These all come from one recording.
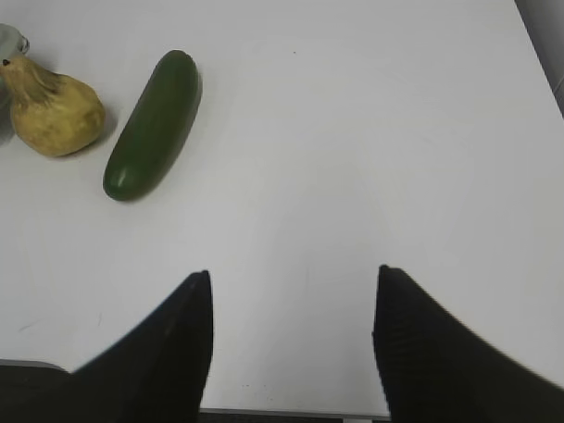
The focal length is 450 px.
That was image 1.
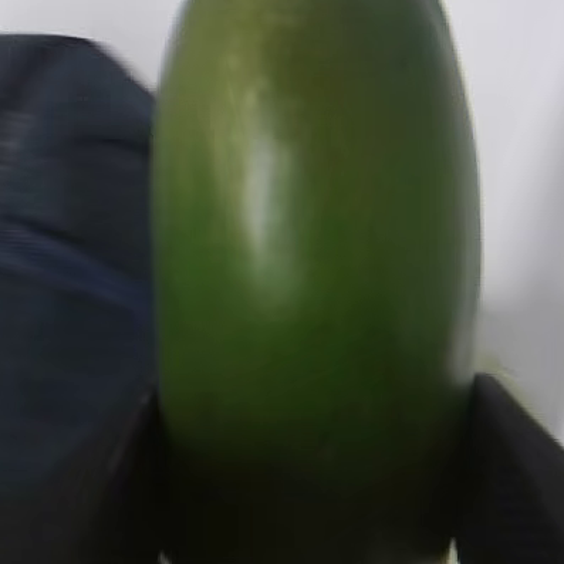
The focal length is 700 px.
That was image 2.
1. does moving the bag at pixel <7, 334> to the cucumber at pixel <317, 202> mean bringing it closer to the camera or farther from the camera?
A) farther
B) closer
B) closer
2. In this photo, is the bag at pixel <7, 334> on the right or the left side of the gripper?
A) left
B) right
A) left
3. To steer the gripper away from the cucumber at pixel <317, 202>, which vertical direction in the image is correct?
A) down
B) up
A) down
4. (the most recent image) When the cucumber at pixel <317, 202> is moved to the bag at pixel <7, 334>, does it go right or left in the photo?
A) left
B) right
A) left
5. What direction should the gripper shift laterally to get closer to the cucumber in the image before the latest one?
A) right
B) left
B) left
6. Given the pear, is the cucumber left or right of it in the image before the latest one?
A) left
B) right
B) right
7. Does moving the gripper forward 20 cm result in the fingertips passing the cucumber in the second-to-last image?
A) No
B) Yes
A) No
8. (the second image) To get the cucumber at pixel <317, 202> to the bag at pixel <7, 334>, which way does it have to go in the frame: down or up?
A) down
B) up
A) down
